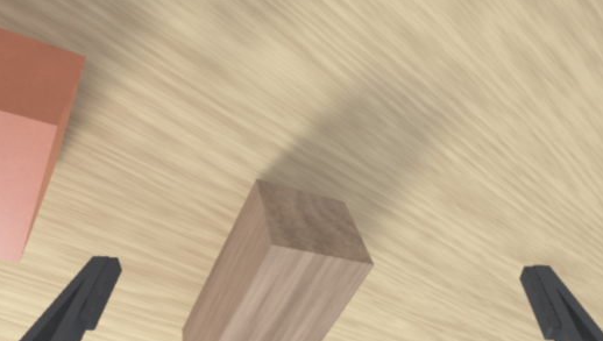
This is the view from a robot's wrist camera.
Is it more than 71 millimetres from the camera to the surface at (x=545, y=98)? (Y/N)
Y
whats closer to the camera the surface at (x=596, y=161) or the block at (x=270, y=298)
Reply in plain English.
The block at (x=270, y=298) is in front.
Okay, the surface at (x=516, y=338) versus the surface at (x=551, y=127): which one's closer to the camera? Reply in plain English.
I'd say the surface at (x=551, y=127).
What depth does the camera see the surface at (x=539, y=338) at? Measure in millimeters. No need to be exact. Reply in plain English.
Depth: 273 millimetres.
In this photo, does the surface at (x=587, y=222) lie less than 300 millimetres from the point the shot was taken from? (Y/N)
Y
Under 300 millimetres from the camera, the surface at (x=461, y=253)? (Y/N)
Y
